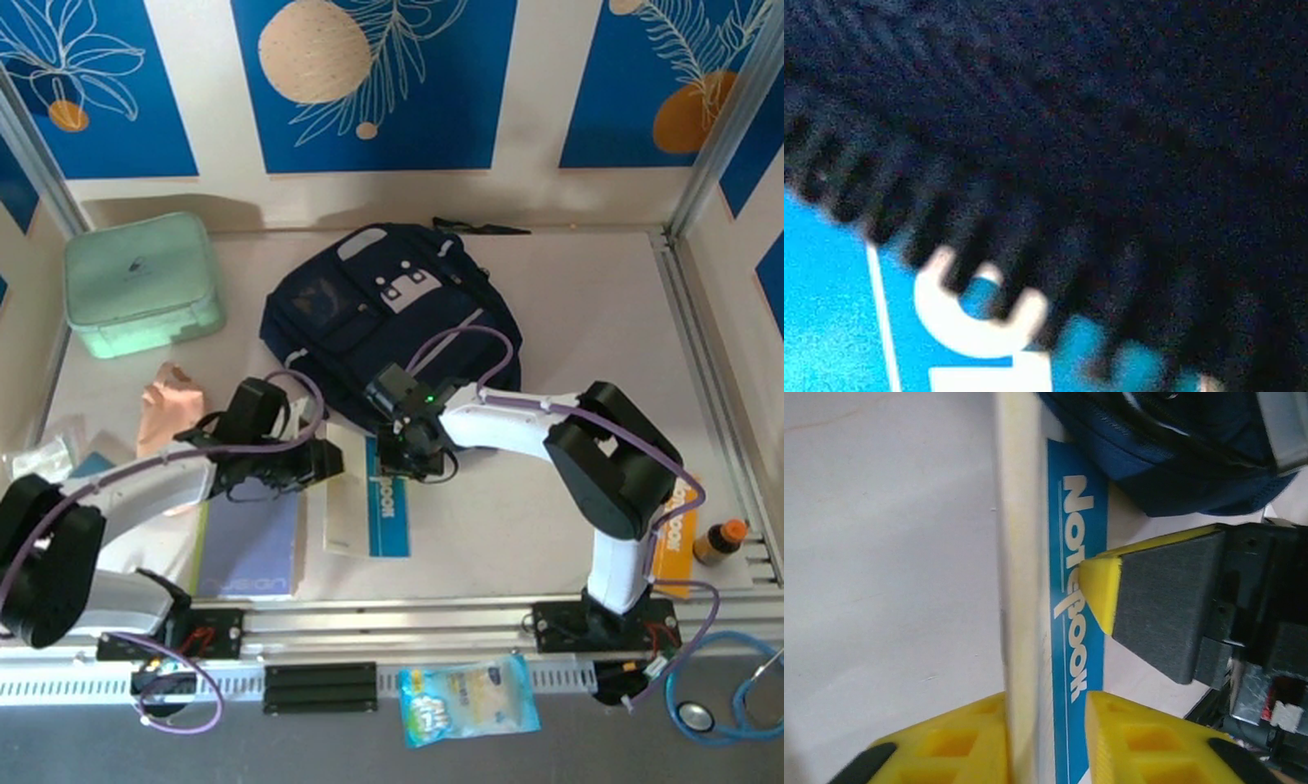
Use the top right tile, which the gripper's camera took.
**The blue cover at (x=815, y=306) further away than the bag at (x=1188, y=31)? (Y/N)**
Y

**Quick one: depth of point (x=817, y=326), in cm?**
9.5cm.

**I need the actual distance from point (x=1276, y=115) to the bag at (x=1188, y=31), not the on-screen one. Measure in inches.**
Best guess: 0.5in.

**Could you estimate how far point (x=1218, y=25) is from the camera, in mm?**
That's 65mm.

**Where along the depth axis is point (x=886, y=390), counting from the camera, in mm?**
96mm or so.

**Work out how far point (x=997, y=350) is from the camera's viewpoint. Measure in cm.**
About 8.9cm.

